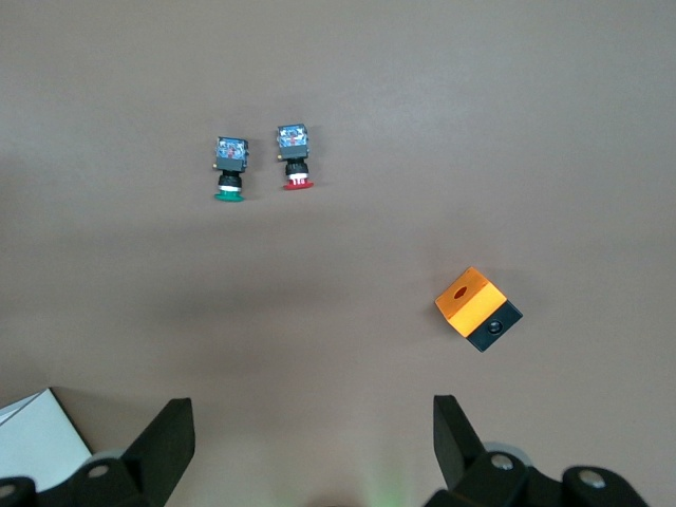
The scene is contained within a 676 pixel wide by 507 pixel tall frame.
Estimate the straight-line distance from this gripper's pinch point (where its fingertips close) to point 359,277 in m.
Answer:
0.411

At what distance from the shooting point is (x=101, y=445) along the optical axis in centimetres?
63.8

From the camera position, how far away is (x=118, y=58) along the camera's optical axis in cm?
50.3

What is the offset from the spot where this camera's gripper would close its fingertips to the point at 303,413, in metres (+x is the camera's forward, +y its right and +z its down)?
(0.462, -0.046, 0.183)

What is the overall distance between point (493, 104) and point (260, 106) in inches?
11.66

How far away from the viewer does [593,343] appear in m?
0.596

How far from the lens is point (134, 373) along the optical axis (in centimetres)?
60.8

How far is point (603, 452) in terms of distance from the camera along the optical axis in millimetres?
643

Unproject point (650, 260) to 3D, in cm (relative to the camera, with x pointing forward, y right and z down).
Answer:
(56.5, 43.2, 0.7)

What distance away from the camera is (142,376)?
60.9 centimetres

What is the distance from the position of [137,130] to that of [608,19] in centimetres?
60.1

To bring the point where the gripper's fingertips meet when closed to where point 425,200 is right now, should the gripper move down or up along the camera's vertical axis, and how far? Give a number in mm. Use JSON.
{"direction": "up", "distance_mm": 133}

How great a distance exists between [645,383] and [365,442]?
0.435 meters

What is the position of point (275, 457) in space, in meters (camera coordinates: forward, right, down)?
(0.647, -0.104, 0.323)

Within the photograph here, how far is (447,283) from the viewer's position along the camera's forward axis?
0.574m

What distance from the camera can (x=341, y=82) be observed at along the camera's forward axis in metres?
0.510

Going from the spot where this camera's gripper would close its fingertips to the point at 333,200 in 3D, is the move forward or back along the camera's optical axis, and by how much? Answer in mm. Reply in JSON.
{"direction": "forward", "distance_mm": 382}

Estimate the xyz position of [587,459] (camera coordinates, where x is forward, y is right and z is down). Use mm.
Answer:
(647, 395, 328)

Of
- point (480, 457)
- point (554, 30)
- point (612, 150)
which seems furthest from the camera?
point (612, 150)

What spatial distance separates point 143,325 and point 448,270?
444mm

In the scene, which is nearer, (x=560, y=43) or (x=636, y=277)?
(x=560, y=43)

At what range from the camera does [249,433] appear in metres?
0.635

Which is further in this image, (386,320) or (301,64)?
(386,320)

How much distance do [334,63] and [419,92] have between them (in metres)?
0.113

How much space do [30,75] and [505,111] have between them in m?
0.601

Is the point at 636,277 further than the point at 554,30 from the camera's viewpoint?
Yes

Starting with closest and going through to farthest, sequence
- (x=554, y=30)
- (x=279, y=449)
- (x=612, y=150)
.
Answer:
(x=554, y=30) → (x=612, y=150) → (x=279, y=449)
